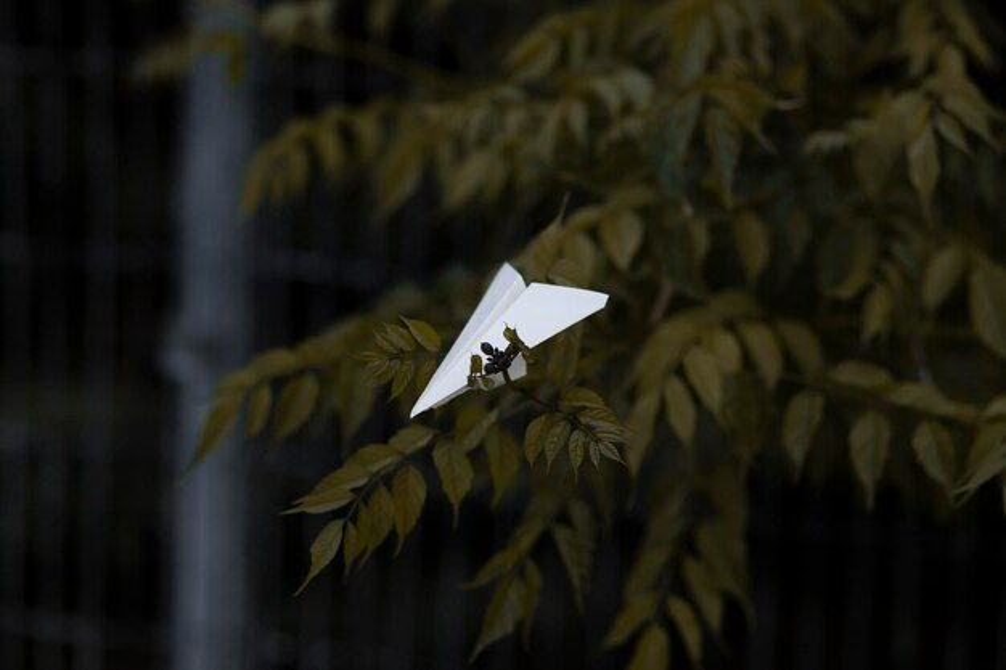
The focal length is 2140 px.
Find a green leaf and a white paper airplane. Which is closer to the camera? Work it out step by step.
Green leaf: at (722, 150), depth ≈ 189.6 cm
White paper airplane: at (516, 315), depth ≈ 157.7 cm
Comparison: 157.7 < 189.6
Closer to the camera: white paper airplane
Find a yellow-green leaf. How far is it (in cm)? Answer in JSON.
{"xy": [870, 450], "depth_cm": 187.3}
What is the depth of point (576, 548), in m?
1.915
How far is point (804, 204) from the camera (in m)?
2.089
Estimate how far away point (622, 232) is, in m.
1.962
